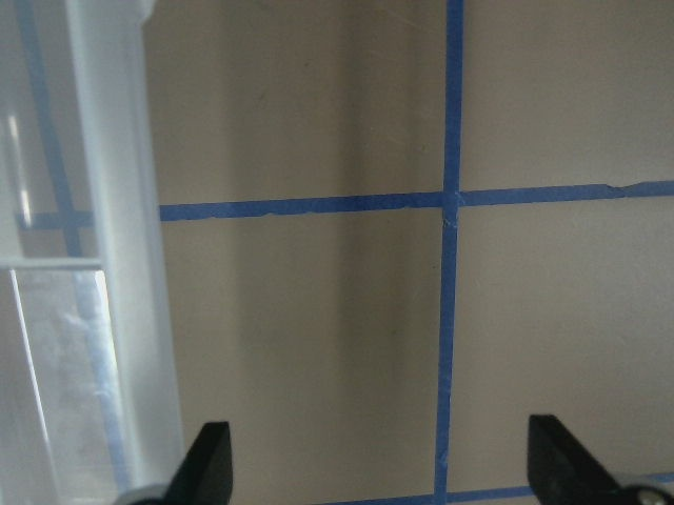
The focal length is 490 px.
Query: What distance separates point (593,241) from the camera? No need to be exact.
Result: 13 in or so.
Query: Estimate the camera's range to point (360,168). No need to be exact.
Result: Around 12 in.
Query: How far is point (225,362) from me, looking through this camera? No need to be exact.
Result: About 13 in.
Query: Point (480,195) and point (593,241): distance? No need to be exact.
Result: Roughly 3 in in a straight line.
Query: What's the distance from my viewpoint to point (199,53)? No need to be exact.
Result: Around 11 in.
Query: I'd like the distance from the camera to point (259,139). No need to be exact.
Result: About 12 in.
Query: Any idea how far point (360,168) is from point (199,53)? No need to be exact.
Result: approx 4 in
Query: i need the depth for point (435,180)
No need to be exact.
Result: 12 in, roughly.
